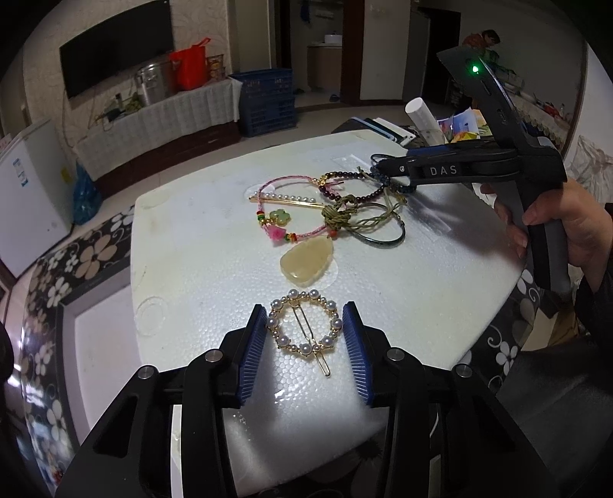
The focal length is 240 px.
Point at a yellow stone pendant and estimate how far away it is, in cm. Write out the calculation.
Location: (307, 260)
Edge pixels: (297, 244), (321, 274)
Size in pixels = sqrt((321 - 297)^2 + (274 - 244)^2) = 38 px
Physical size: about 2.6 cm
Depth = focal length * physical size / size in pixels = 240 * 2.6 / 38 = 16.4 cm
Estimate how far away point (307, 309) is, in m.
0.132
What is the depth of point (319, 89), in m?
2.691
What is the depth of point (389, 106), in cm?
243.9
